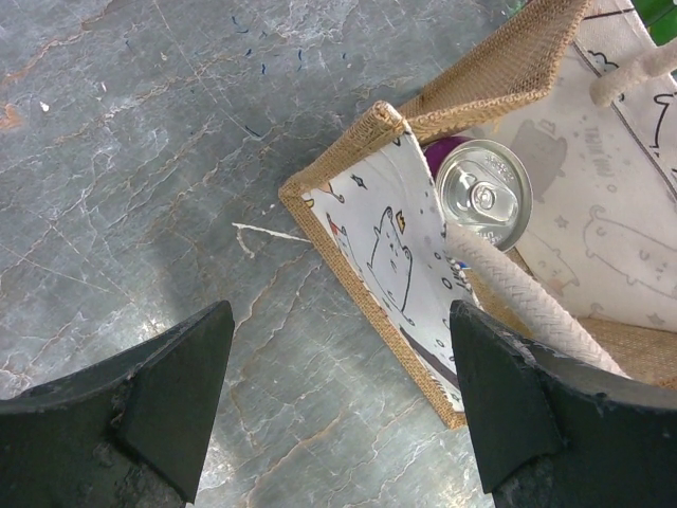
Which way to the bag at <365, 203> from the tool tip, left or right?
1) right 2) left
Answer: 1
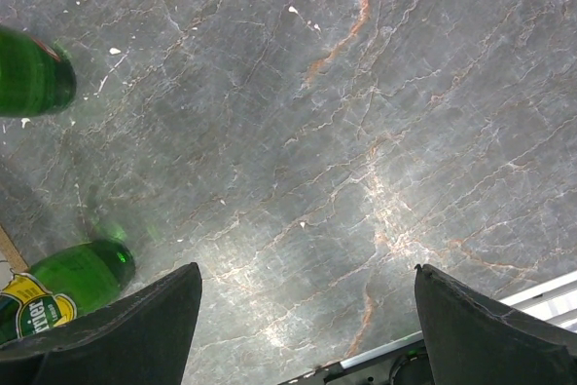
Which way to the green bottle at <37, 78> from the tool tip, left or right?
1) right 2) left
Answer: 2
